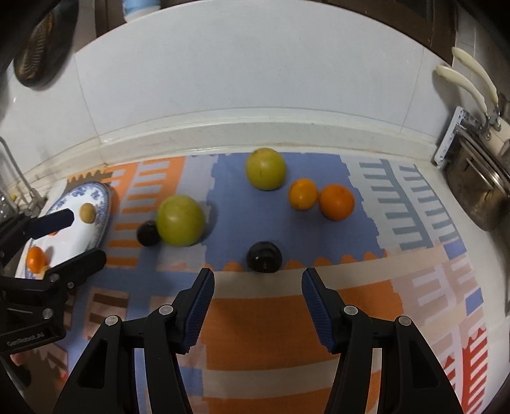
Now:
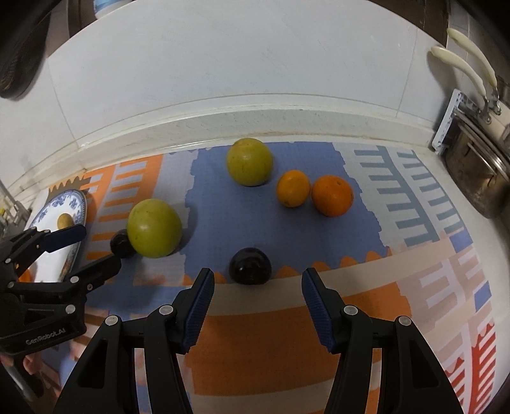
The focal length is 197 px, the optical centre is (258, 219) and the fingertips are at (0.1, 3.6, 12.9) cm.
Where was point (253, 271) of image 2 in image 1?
[266, 261]
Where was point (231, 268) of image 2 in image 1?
[248, 258]
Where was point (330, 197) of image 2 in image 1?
[334, 204]
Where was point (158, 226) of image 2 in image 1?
[187, 218]
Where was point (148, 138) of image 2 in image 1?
[171, 140]
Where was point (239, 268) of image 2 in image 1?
[255, 257]
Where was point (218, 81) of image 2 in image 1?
[239, 93]
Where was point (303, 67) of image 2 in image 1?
[316, 85]
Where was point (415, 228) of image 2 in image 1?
[411, 235]
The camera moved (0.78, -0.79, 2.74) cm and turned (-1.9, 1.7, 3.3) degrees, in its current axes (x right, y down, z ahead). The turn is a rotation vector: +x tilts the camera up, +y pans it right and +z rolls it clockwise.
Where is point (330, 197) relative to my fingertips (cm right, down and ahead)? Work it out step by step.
In image 1: (334, 204)
Lens distortion: small
Without the rotation = (334, 204) rotated by (1.9, -1.7, -3.3) degrees = (326, 193)
Parallax in x = 326 - 330 = -4 px, too small to triangulate
Depth ≈ 16.2 cm
Right of the camera ≈ 6.3 cm
Down from the camera ≈ -1.9 cm
Offset = (right, down, depth) - fingertips = (6.3, -1.9, 16.2) - (0.1, 3.6, 12.9) = (6.2, -5.5, 3.3) cm
If I closed now, would that point be between the fingertips? no
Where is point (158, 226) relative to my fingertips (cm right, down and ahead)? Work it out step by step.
In image 1: (187, 218)
Lens distortion: too large to triangulate
Depth ≈ 13.5 cm
Right of the camera ≈ -7.5 cm
Down from the camera ≈ 0.5 cm
Offset = (right, down, depth) - fingertips = (-7.5, 0.5, 13.5) - (0.1, 3.6, 12.9) = (-7.6, -3.1, 0.6) cm
If I closed now, would that point be between the fingertips? no
